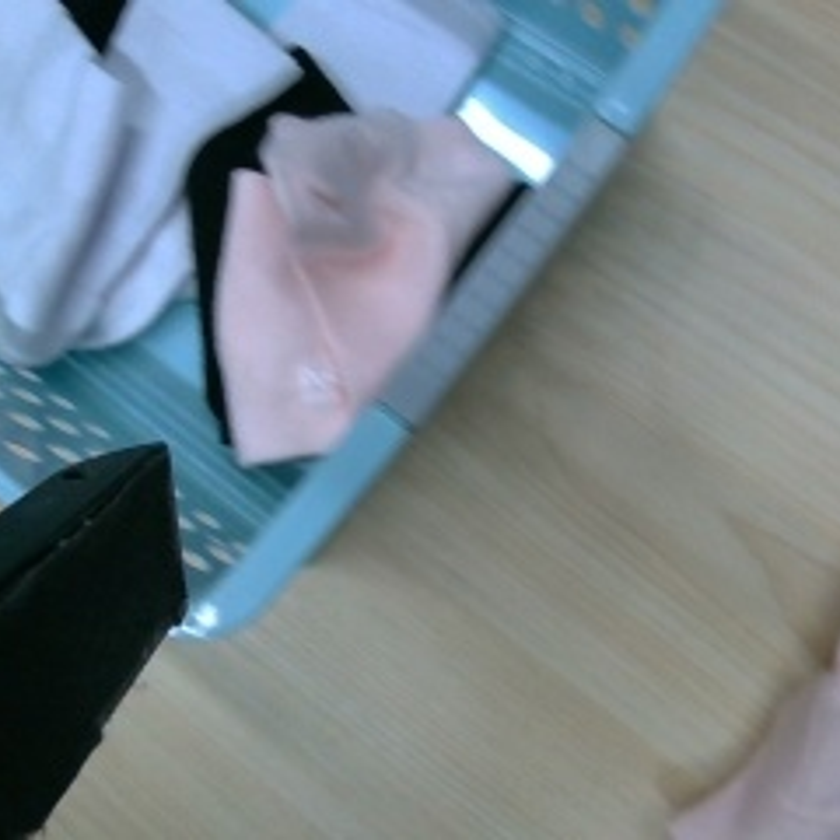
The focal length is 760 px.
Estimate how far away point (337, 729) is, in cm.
23.4
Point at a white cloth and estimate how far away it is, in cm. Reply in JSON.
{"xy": [36, 138], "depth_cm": 23.9}
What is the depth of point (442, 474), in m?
0.24
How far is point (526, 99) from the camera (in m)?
0.25
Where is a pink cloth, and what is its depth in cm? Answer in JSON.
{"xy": [376, 194], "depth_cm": 21.4}
